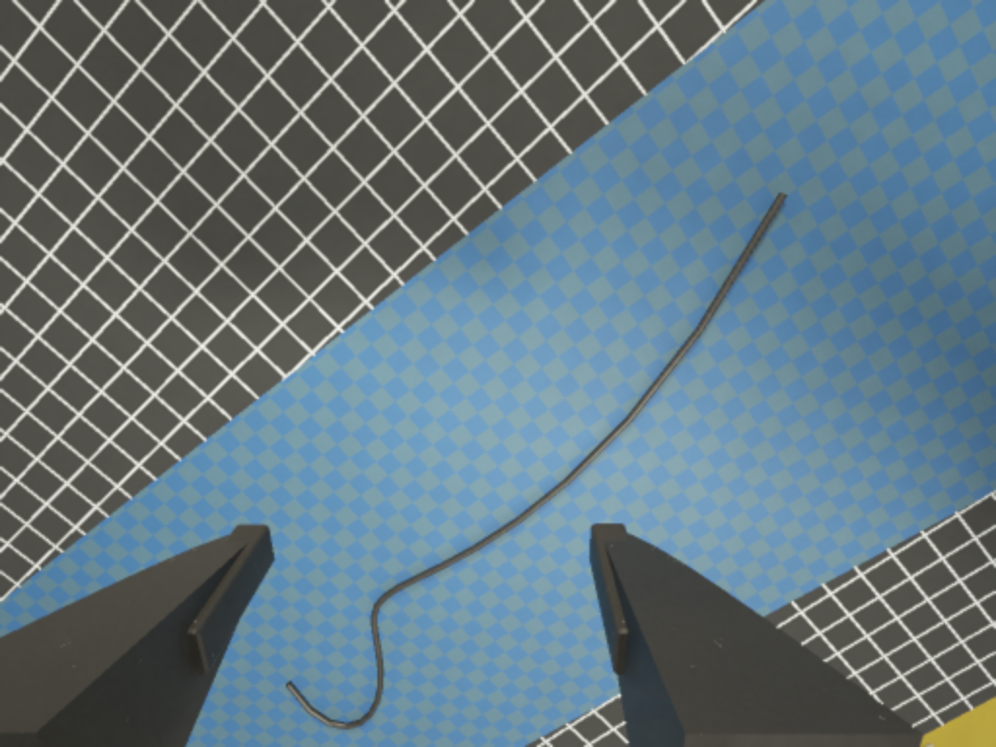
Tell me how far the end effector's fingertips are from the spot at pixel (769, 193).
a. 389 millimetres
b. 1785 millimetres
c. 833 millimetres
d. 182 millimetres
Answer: d.
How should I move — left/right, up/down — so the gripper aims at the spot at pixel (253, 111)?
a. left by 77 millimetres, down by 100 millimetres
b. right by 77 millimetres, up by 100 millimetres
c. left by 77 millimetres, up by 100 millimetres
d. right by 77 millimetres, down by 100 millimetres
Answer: c.
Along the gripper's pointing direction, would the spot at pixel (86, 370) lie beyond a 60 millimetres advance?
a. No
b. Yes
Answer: b.
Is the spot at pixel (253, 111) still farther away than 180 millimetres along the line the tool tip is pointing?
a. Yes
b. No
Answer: b.
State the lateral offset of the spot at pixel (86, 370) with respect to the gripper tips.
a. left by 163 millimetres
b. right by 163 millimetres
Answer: a.
